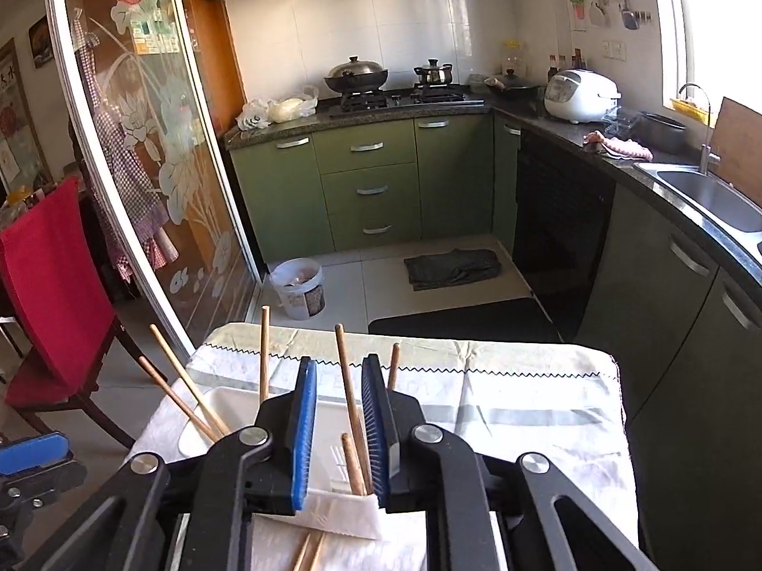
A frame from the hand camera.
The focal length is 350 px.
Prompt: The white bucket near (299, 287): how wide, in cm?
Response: 21.7 cm

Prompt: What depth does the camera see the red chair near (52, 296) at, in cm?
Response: 79.7 cm

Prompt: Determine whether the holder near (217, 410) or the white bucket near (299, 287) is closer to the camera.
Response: the holder

